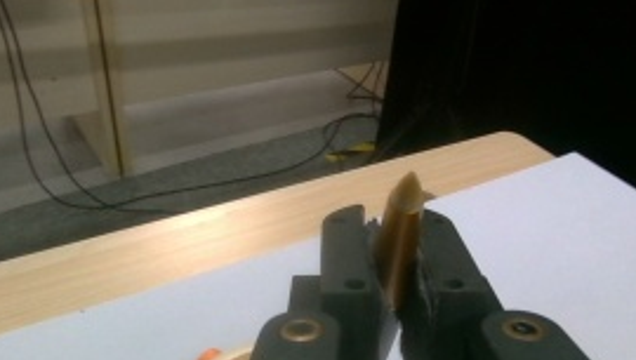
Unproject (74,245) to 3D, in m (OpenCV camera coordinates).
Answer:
(-0.212, 0.058, 0.447)

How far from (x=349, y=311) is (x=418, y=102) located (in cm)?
156.6

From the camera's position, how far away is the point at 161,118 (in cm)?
171.5

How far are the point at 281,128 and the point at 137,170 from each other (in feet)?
1.886

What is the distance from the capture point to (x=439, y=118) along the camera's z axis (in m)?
1.649

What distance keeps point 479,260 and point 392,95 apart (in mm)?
1138

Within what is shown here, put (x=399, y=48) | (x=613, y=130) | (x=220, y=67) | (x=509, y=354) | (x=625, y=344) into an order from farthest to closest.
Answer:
(x=220, y=67), (x=399, y=48), (x=613, y=130), (x=625, y=344), (x=509, y=354)

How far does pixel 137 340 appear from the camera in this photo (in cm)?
34.8

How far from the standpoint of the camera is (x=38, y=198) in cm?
150.3

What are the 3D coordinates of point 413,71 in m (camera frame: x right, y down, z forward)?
(0.280, -0.315, 1.512)

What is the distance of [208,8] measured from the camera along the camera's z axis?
1465 millimetres

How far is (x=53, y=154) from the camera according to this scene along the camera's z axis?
4.938 ft

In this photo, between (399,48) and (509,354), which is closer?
(509,354)

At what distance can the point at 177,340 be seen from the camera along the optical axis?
35.2 centimetres

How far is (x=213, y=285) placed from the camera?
39.8 cm

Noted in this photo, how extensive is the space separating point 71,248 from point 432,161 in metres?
0.411

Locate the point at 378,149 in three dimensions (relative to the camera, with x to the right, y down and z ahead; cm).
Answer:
(19.7, -9.8, 167.1)

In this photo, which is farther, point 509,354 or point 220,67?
point 220,67

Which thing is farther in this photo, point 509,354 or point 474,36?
point 474,36

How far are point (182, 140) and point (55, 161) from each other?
404 millimetres

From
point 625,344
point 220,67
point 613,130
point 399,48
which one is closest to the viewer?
point 625,344

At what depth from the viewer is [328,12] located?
5.559 ft

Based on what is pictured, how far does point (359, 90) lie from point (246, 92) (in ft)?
1.776
